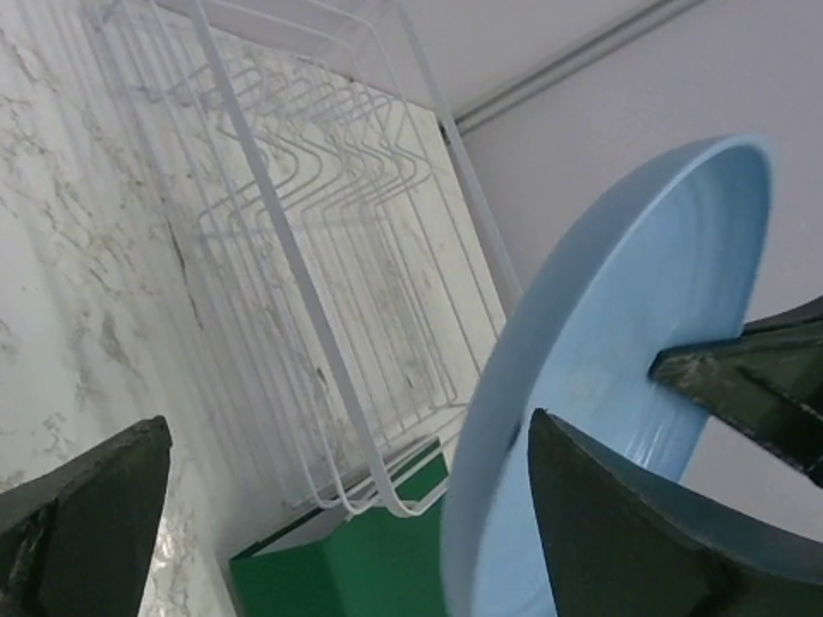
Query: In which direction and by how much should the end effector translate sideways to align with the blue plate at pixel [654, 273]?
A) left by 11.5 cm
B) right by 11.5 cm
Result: B
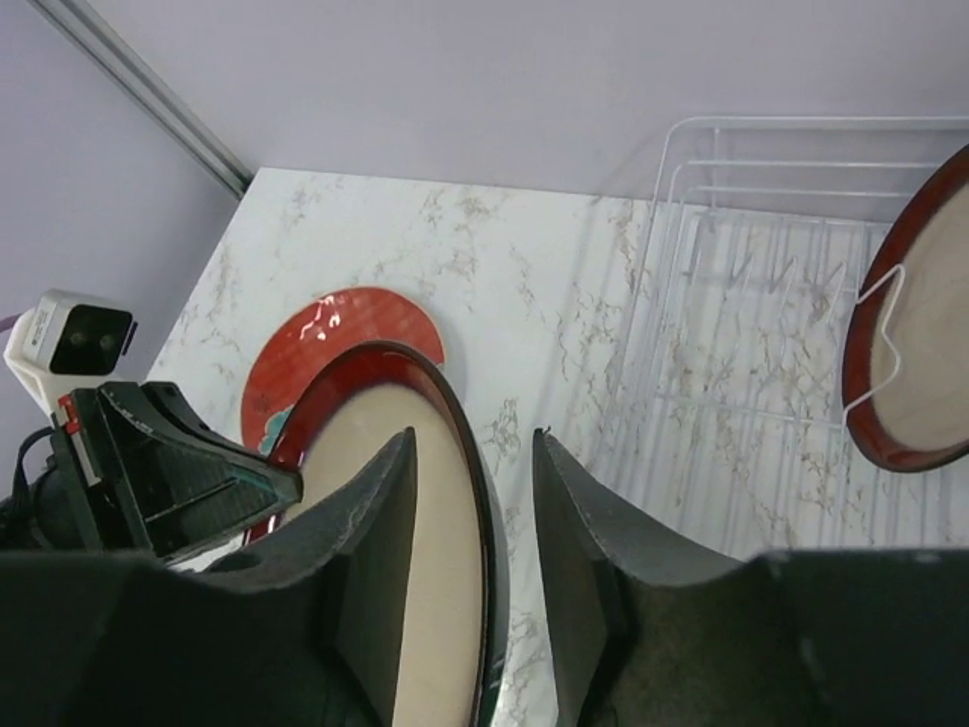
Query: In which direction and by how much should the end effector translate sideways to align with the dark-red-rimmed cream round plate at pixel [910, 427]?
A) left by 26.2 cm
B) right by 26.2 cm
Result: B
